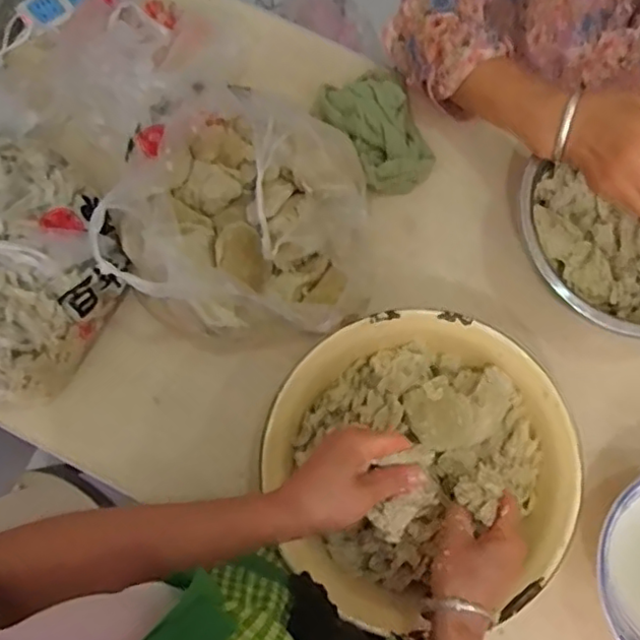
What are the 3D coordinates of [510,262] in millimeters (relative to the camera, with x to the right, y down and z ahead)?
(212, -64, 686)

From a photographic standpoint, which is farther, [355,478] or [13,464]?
[13,464]

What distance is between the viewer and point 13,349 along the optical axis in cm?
57.0

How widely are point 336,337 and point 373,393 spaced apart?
67 millimetres

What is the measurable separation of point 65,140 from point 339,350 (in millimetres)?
430

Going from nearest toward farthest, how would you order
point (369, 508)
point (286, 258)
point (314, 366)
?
1. point (369, 508)
2. point (314, 366)
3. point (286, 258)

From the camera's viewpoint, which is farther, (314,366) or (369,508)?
(314,366)

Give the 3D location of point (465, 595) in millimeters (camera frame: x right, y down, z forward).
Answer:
(103, 195, 442)

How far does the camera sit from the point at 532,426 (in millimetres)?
573

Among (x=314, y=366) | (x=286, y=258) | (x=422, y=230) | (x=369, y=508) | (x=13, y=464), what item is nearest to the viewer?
(x=369, y=508)

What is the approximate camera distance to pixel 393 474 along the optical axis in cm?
47.6

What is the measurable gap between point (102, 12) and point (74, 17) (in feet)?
0.162

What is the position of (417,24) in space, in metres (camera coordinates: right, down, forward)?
(0.105, -0.318, 0.668)

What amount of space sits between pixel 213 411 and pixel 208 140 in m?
0.275

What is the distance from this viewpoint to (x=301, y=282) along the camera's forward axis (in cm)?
64.3

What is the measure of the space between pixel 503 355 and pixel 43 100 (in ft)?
1.721

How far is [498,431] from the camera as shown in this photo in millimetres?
589

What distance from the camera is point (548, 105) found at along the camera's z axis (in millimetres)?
561

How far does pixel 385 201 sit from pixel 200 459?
1.115 ft

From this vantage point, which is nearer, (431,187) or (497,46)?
(497,46)

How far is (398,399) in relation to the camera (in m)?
0.579

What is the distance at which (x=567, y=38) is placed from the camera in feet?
2.593

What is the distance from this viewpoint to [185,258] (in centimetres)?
54.9
